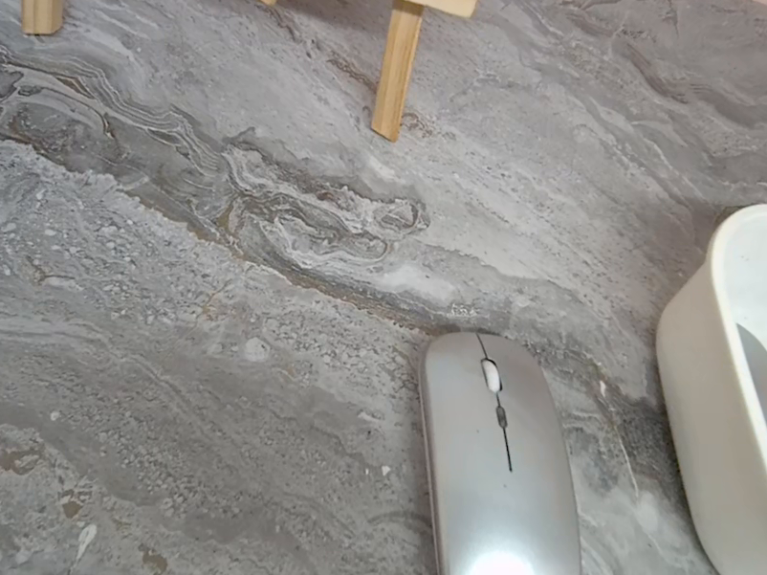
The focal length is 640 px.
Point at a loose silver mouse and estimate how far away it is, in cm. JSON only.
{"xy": [496, 483], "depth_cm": 23.4}
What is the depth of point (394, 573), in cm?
23.4
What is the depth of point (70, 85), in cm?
31.1
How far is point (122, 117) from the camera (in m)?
0.309
